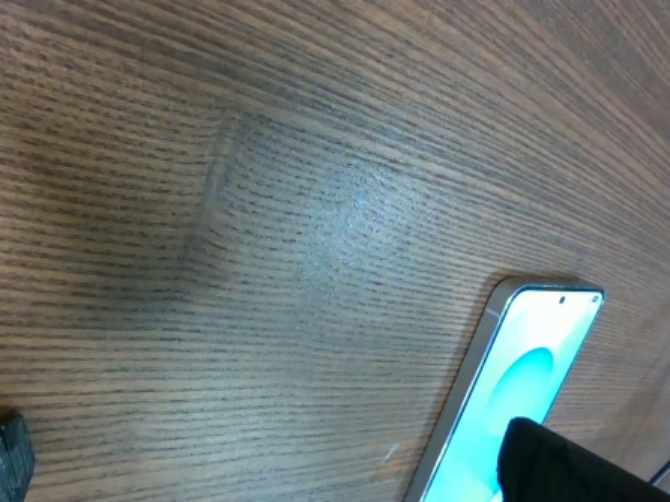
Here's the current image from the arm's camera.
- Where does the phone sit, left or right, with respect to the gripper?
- right
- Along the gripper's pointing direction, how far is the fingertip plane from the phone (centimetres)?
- ~8.3 centimeters
